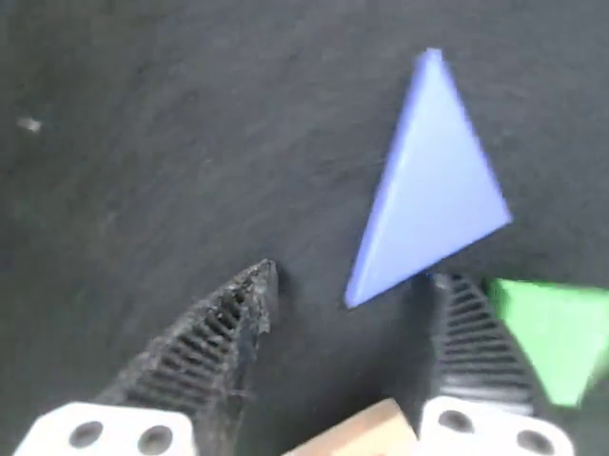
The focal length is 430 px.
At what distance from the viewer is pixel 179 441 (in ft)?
0.233

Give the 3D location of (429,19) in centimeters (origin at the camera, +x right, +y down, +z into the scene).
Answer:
(3.3, -5.2, 11.1)

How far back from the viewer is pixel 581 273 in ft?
0.424

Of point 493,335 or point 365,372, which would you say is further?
point 365,372

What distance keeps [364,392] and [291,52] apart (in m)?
0.097

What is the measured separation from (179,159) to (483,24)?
8.6cm

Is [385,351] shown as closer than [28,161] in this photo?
No

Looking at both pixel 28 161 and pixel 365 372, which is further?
pixel 365 372

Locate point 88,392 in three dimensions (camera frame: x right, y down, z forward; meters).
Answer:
(-0.056, 0.046, 0.115)

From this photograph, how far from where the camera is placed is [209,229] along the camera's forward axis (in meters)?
0.112

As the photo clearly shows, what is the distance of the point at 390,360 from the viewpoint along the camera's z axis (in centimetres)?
12.7

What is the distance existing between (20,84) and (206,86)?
0.139 ft

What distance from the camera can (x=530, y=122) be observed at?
0.390 ft

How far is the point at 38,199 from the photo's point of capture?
10.5 centimetres

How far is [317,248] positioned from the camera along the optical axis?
0.117 metres

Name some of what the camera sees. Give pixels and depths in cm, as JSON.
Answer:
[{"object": "large blue triangle", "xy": [434, 195], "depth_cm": 11.8}]

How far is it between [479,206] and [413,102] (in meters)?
0.035

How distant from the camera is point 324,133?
0.367 ft
